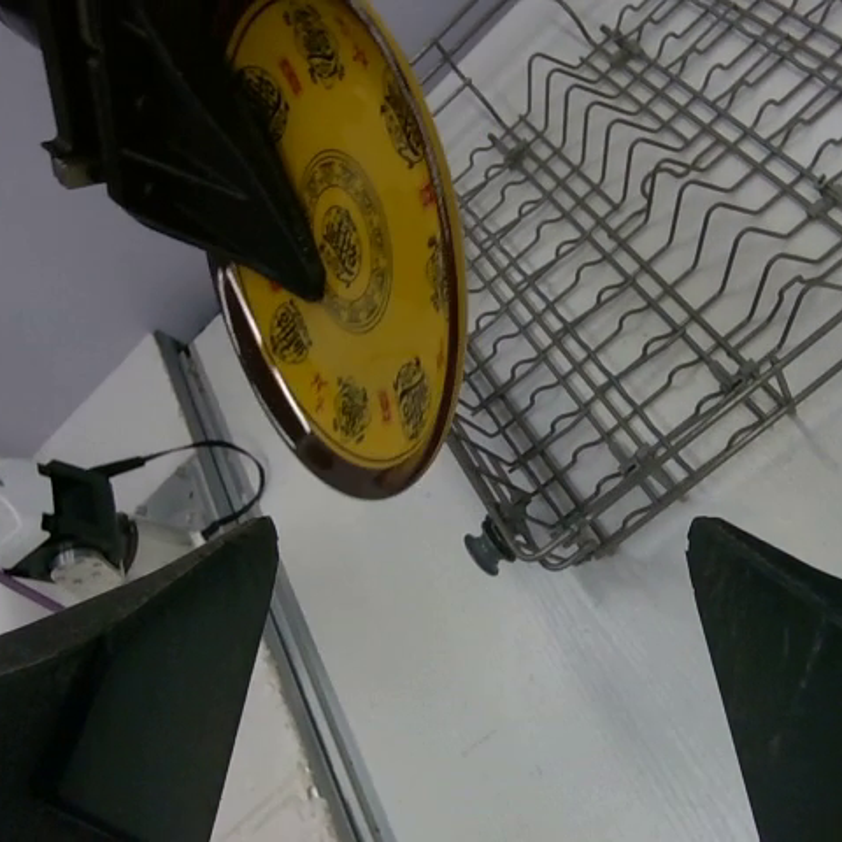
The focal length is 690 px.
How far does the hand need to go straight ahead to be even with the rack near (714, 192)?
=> ~367 millimeters
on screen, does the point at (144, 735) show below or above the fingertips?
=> below
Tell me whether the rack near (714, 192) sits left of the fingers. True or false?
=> false
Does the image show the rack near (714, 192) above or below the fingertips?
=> above
